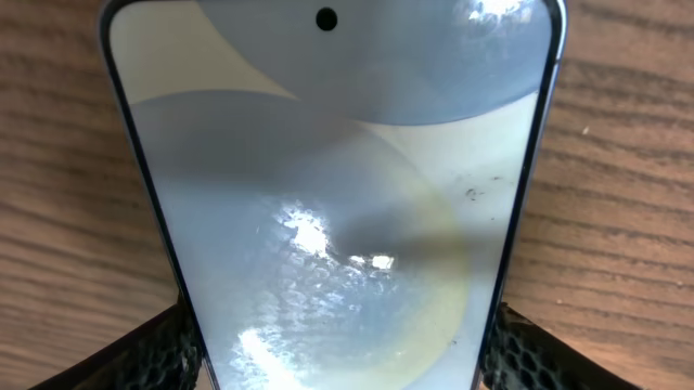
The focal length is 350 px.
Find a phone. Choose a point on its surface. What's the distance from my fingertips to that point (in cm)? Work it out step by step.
Where the fingertips would meet: at (344, 319), depth ≈ 9.5 cm
Phone: at (333, 118), depth ≈ 6.5 cm
Forward = object depth - fingertip depth = 6.5 - 9.5 = -3.0 cm
Right of the fingertips ≈ -0.2 cm
Down from the fingertips ≈ -4.8 cm
Total distance = √(forward² + right² + down²) = √((-3.0)² + (-0.2)² + (-4.8)²) = 5.7 cm
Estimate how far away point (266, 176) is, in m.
0.071
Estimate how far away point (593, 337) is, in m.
0.106
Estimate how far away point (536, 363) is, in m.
0.070
